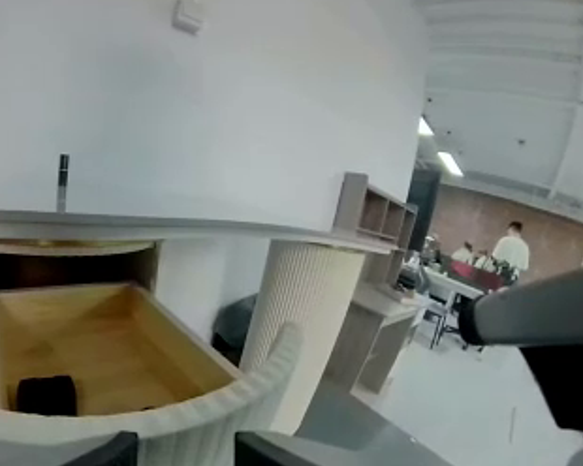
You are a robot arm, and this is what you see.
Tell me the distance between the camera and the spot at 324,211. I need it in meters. 1.54 m
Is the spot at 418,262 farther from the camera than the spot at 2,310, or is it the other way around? The spot at 418,262
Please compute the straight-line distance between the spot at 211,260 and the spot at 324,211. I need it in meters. 0.71 m
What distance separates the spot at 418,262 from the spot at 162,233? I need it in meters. 4.37 m
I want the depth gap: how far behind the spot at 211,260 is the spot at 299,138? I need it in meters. 0.25 m
